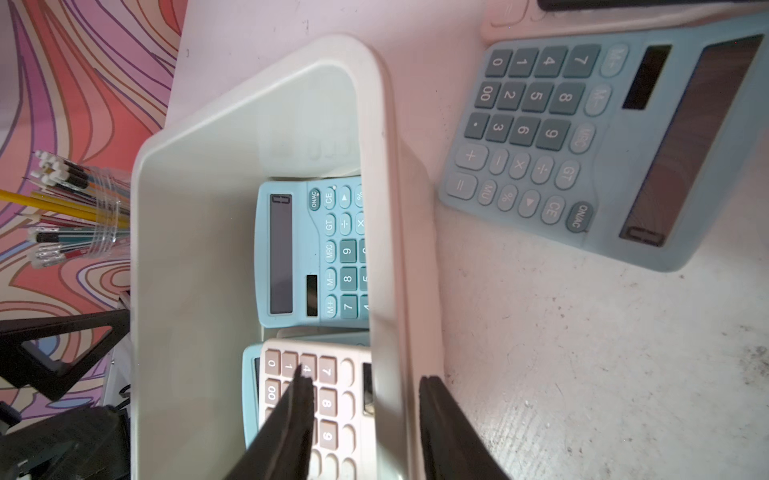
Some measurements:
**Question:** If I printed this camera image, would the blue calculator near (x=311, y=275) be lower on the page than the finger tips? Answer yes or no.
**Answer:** No.

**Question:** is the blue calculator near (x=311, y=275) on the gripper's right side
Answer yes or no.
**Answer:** no

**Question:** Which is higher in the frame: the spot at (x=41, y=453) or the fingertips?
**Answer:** The fingertips.

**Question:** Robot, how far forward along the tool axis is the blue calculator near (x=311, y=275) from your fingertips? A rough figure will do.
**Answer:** 5 in.

